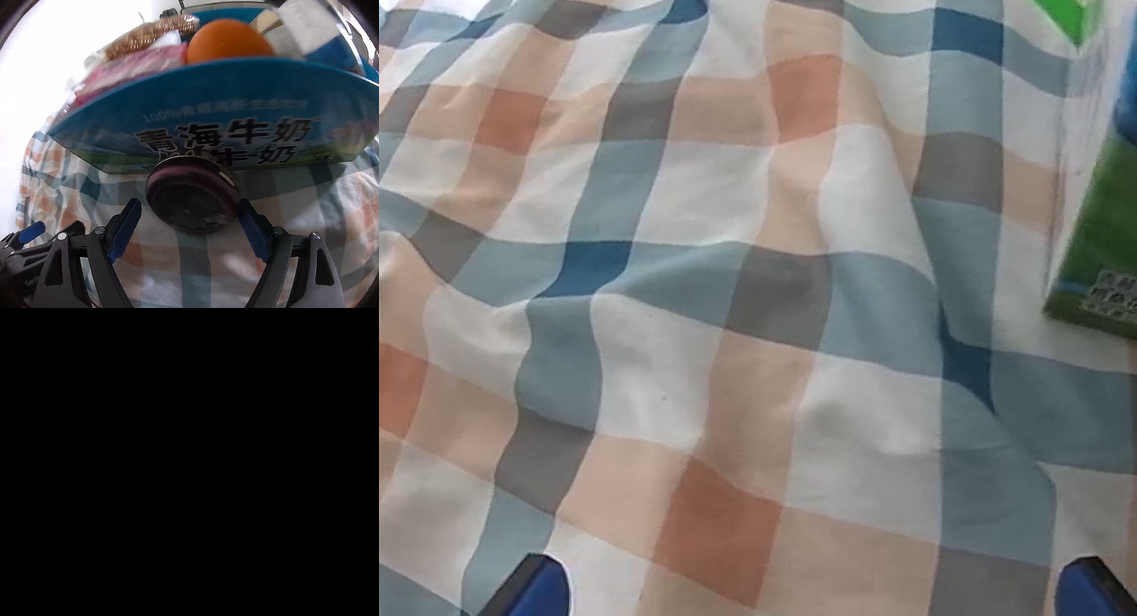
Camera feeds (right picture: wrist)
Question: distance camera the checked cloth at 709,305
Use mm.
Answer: Its depth is about 170 mm.

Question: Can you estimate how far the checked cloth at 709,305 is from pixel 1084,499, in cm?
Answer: About 11.7 cm apart.

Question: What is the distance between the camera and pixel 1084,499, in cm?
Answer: Maybe 12.8 cm.

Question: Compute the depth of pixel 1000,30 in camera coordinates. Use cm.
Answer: 20.8 cm or so.

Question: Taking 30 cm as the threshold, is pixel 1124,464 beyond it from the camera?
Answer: No

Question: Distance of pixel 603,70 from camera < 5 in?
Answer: No

